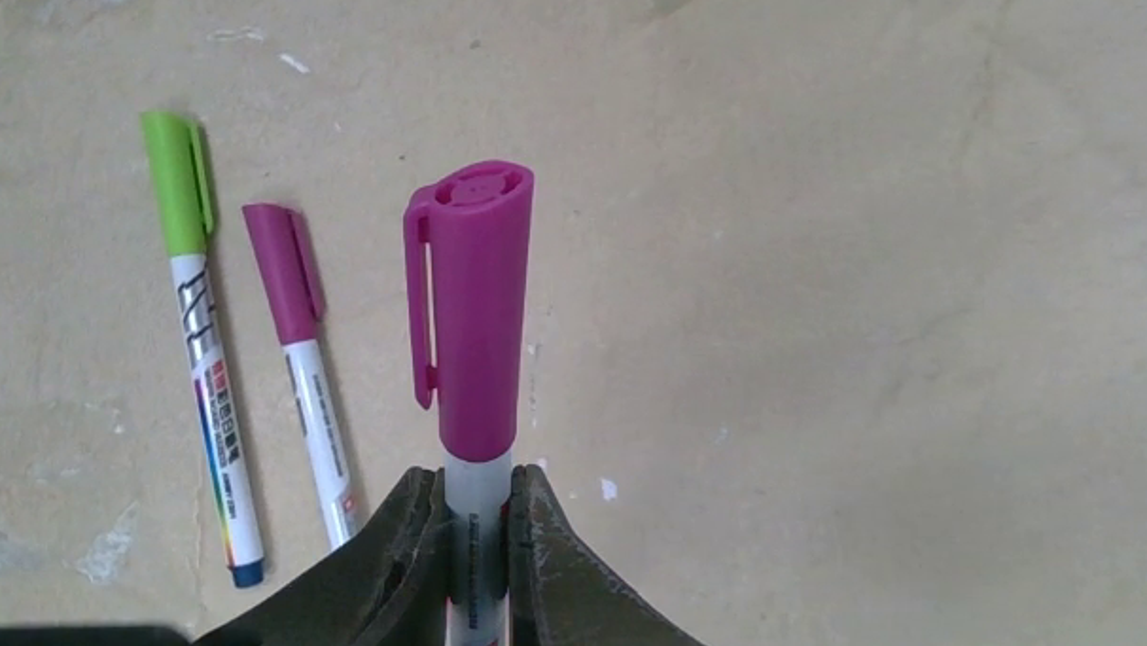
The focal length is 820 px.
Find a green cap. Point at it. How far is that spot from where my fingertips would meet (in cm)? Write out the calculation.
Where the fingertips would meet: pixel (483, 480), depth ≈ 14.8 cm
Green cap: pixel (175, 148), depth ≈ 23.3 cm
Forward = object depth - fingertip depth = 23.3 - 14.8 = 8.5 cm
Right of the fingertips ≈ -9.3 cm
Down from the fingertips ≈ -8.1 cm
Distance = √(forward² + right² + down²) = √(8.5² + (-9.3)² + (-8.1)²) = 15.0 cm
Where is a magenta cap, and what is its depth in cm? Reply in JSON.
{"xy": [464, 216], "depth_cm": 9.4}
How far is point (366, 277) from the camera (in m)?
0.24
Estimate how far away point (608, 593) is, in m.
0.09
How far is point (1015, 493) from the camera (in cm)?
24.3
